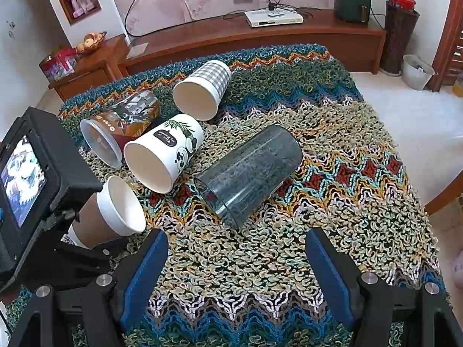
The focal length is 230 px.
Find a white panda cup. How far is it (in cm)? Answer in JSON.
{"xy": [157, 157], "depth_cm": 22.7}
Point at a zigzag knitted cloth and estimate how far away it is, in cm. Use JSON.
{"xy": [239, 316], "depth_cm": 19.4}
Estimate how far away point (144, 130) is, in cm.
35.1
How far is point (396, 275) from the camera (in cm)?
18.7
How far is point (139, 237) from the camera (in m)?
0.250
